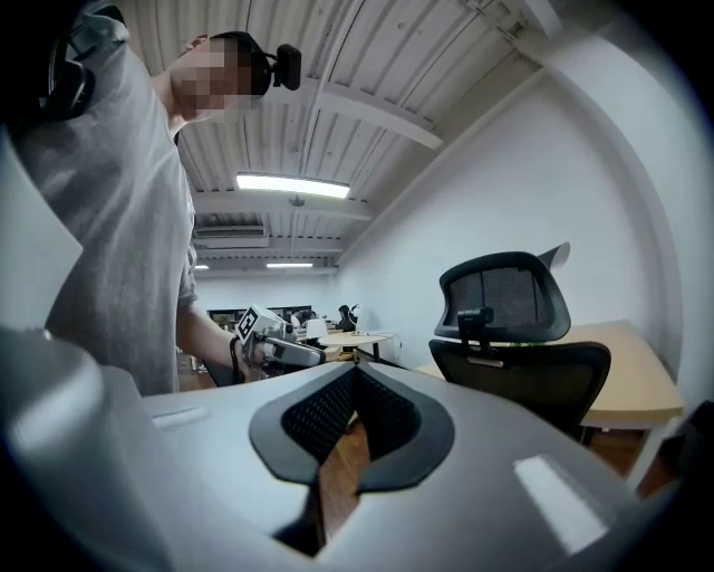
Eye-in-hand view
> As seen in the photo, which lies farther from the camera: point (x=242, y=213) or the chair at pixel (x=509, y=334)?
point (x=242, y=213)
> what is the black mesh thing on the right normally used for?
sitting on
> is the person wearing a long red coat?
no, a grey t-shirt
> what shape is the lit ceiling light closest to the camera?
it's a long, thin rectangle.
